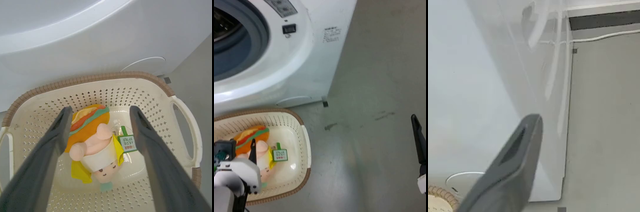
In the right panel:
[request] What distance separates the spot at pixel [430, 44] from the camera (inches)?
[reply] About 11.6 inches
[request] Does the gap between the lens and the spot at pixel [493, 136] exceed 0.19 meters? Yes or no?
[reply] Yes
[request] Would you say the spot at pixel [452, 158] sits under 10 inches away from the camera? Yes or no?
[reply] No
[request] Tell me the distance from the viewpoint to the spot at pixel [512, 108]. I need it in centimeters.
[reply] About 34.9 centimeters
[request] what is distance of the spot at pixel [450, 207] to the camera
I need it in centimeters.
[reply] About 44.9 centimeters
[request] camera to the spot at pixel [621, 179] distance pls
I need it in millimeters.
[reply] About 547 millimeters
